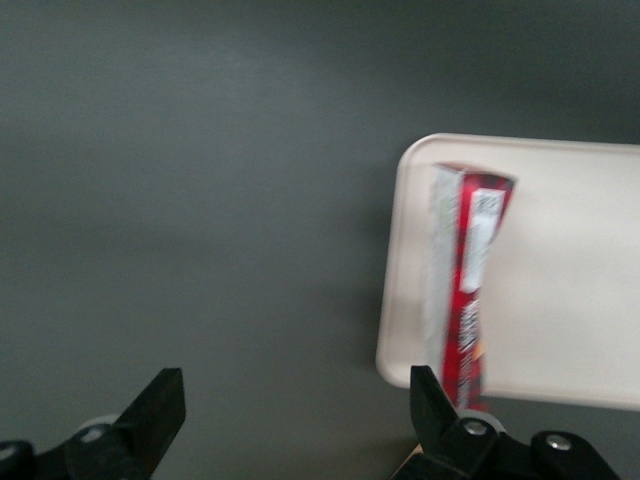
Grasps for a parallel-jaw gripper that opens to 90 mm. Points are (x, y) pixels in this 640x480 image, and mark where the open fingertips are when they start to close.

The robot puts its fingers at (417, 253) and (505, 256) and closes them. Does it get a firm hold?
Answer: Yes

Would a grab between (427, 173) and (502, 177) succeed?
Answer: No

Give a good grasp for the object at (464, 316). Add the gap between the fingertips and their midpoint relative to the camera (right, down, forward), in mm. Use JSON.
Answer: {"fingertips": [[422, 287], [488, 288]], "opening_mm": 53, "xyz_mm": [108, 35, 315]}

